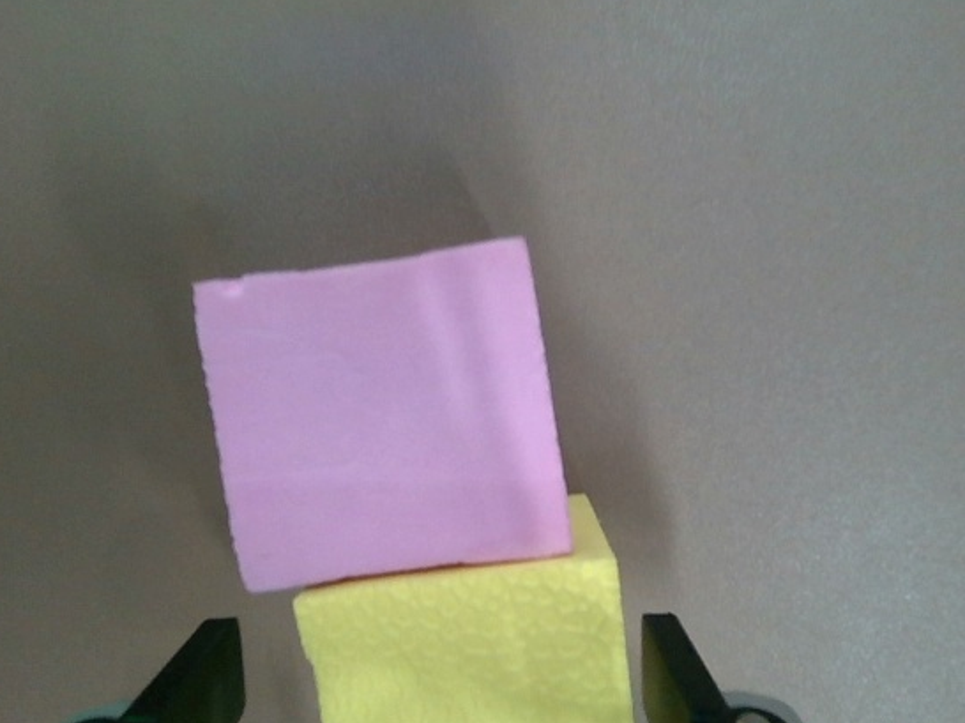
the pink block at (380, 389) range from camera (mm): 126
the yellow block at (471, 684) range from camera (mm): 125
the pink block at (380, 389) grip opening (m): 0.06
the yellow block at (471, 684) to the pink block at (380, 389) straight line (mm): 57
